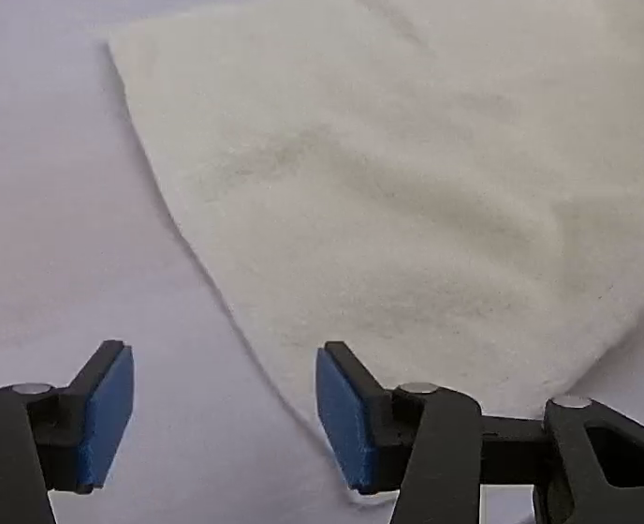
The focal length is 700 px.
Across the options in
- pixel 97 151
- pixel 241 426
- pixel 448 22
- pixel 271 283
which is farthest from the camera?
pixel 448 22

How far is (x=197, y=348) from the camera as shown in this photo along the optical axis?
0.694 feet

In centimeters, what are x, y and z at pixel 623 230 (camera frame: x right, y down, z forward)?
(11.6, -1.0, 25.0)

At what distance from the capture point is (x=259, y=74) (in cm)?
31.7

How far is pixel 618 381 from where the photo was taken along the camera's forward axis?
0.20m

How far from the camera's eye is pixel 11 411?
94mm

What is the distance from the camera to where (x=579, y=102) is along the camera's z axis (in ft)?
0.99

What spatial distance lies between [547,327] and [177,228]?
0.13 meters

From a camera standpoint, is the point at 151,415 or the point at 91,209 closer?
the point at 151,415

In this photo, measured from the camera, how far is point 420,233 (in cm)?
24.7

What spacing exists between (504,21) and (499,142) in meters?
0.11

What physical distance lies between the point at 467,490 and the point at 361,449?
0.107ft

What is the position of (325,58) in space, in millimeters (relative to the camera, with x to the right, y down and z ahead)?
(3, -97, 326)

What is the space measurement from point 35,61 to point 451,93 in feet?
0.68

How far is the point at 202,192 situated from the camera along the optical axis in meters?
0.26

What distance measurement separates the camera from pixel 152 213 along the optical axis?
9.91 inches

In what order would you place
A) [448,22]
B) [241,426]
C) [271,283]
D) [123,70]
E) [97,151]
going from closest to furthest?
[241,426], [271,283], [97,151], [123,70], [448,22]

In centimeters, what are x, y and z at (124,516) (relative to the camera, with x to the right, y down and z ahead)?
(-5.0, 6.8, 17.2)

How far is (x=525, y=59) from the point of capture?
327mm

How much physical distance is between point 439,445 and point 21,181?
0.731 feet

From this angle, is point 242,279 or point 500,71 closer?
point 242,279

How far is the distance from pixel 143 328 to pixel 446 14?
0.24 meters
